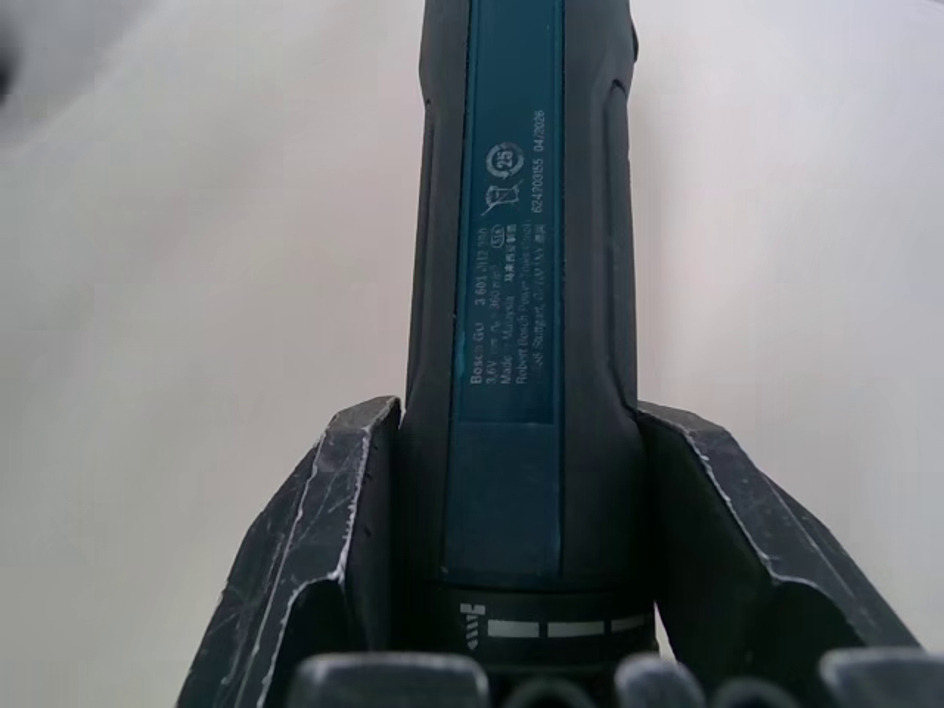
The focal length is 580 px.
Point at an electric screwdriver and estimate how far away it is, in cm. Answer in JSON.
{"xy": [522, 539], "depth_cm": 7.0}
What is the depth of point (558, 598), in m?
0.068
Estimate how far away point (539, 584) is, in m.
0.068
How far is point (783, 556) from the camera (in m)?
0.058
